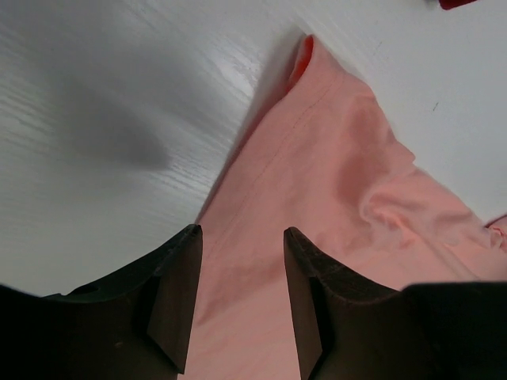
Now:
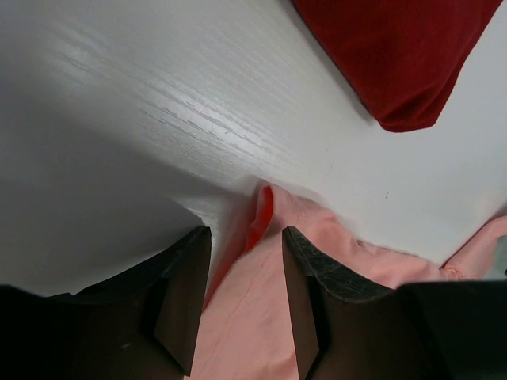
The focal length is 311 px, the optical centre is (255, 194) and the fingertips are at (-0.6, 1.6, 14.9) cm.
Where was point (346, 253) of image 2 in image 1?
[381, 139]
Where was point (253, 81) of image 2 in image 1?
out of view
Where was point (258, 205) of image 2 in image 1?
[298, 56]
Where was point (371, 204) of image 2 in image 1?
[415, 109]
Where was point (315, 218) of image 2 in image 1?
[354, 88]
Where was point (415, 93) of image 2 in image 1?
out of view
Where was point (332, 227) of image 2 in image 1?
[370, 109]
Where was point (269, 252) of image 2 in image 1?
[302, 112]
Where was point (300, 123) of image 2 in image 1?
out of view
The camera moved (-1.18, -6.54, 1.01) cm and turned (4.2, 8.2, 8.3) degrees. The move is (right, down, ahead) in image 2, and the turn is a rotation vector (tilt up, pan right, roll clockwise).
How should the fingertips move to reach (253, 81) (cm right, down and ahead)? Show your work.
In image 1: out of view, so can't triangulate
Depth ~ 13.1 cm
Right of the camera = (x - centre x) * depth / focal length = (253 - 255) * 13.1 / 311 = -0.1 cm
Down from the camera = (y - centre y) * depth / focal length = (81 - 194) * 13.1 / 311 = -4.8 cm
Offset = (right, down, depth) - fingertips = (-0.1, -4.8, 13.1) - (-0.6, 1.6, 14.9) = (0.5, -6.4, -1.8) cm
Between the fingers? no
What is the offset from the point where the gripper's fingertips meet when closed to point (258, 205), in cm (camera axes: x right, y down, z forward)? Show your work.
In image 1: (298, 56)
Lens distortion: small
Without the rotation = (298, 56) rotated by (-4.2, -8.2, -8.3) degrees = (235, 82)
Disparity in y = 82 - 205 = -123 px
Pixels from centre = 82 - 194 = -112 px
Depth = (focal length * move down - pixels from centre * move ahead) / disparity = (311 * (-6.54) - (-112) * 1.01) / (-123) = (-2033.94 - (-113.12)) / (-123) = -1920.82 / (-123) = 15.6 cm
Right of the camera = (x - centre x) * depth / focal length = (258 - 255) * 15.6 / 311 = 0.2 cm
Down from the camera = (y - centre y) * depth / focal length = (205 - 194) * 15.6 / 311 = 0.6 cm
Offset = (right, down, depth) - fingertips = (0.2, 0.6, 15.6) - (-0.6, 1.6, 14.9) = (0.8, -1.0, 0.7) cm
Between the fingers? maybe
